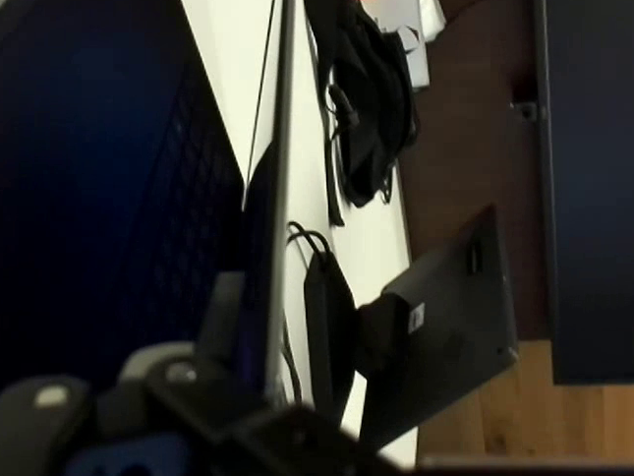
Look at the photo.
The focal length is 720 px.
What's the depth to the surface at (519, 136)? Approximately 140.1 centimeters.
How far away from the viewer does the surface at (236, 347) sit? Approximately 13.1 centimeters.
Tell me the distance from the camera to the surface at (427, 286). Approximately 78.2 centimeters.
